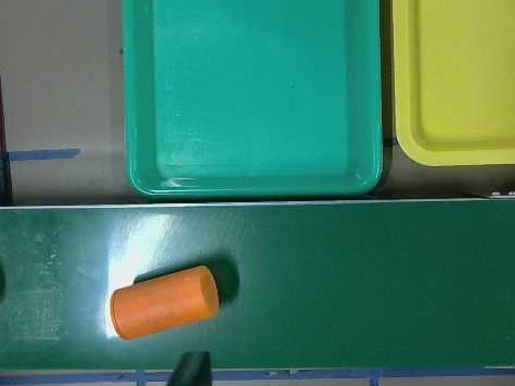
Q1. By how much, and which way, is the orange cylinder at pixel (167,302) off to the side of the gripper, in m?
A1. left 0.149 m

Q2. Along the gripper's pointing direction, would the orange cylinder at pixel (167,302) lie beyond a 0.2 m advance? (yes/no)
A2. yes

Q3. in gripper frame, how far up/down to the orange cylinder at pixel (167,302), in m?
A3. down 0.081 m

